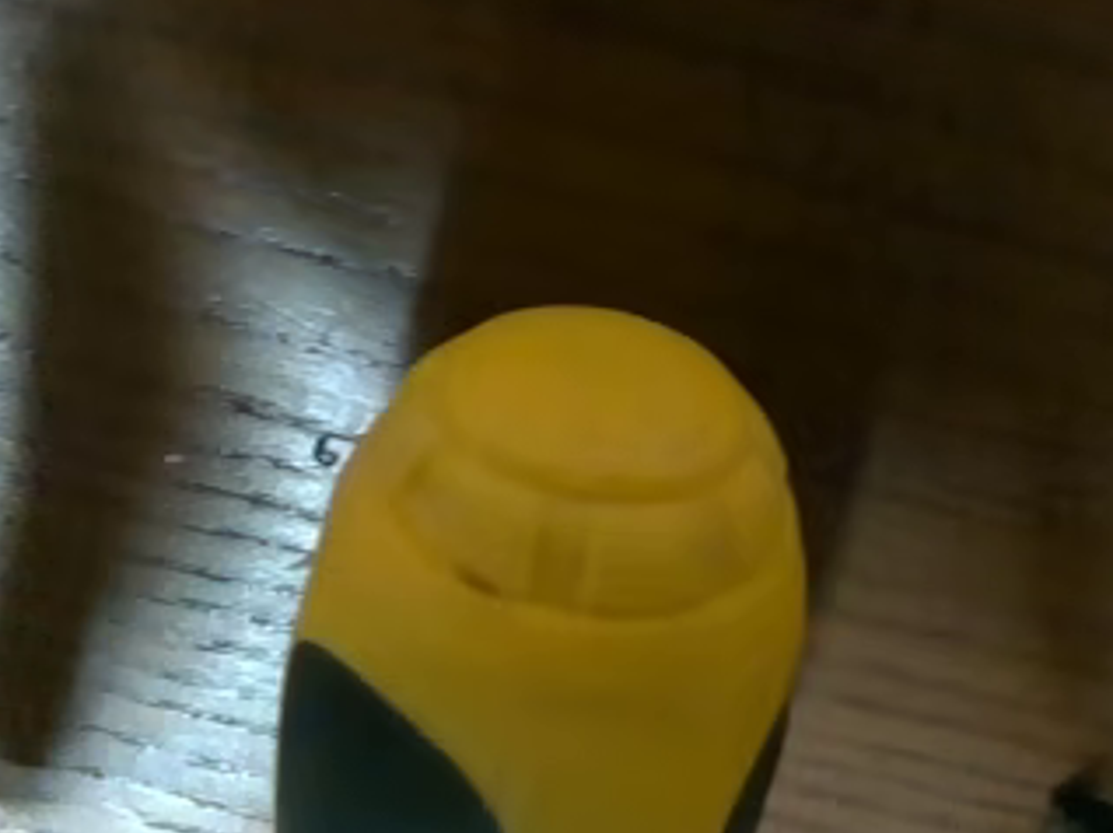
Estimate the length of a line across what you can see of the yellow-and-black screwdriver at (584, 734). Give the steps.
Real size ≈ 2.6 cm
Edge pixels: (291, 672), (767, 773)
Size in pixels = √((767 − 291)² + (773 − 672)²) = 487 px
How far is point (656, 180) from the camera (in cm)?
7.0
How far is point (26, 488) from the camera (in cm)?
8.6
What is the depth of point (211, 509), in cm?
8.6
